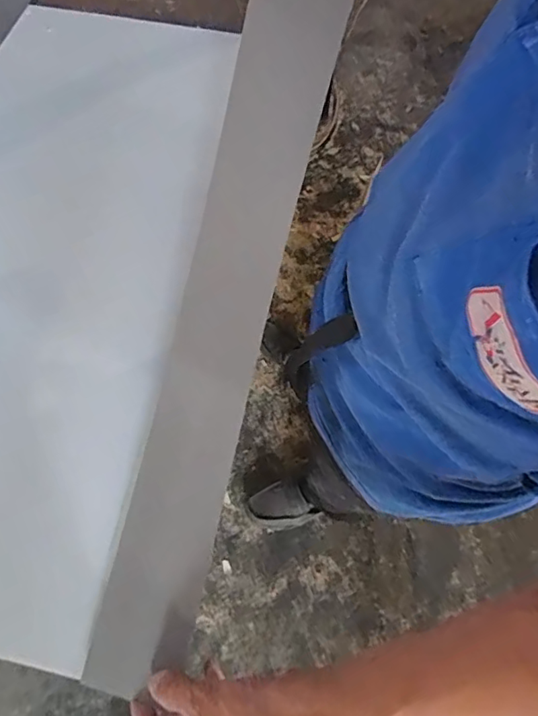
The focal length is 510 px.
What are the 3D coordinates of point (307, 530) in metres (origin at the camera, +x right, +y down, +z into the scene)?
(0.083, 0.398, 1.268)

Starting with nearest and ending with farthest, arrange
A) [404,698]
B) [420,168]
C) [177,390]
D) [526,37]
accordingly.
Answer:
[526,37]
[420,168]
[404,698]
[177,390]

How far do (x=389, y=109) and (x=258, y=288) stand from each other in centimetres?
19.0

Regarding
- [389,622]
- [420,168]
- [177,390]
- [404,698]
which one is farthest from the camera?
[389,622]

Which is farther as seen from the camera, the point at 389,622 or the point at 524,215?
the point at 389,622

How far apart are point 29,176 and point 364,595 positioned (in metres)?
1.10

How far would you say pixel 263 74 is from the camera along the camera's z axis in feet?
1.37

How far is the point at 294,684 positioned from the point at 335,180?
0.38 meters

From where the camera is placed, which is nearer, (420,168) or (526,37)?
(526,37)

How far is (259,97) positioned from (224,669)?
1.14 m

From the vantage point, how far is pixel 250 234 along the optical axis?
460mm

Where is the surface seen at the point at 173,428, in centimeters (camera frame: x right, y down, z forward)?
(-8.9, 6.2, 46.6)

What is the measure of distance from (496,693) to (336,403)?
230mm

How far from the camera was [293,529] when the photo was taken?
49.75 inches

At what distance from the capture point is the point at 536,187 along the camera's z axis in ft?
0.71

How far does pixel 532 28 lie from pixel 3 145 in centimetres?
64.2

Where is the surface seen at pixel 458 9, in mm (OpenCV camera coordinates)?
(145, -268, 372)

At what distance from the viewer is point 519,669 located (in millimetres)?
340

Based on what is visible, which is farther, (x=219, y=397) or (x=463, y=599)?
(x=463, y=599)

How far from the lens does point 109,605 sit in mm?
422

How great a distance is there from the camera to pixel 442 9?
1.223 ft

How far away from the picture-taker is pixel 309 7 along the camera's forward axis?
40.8 cm

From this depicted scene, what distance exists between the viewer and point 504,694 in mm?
339
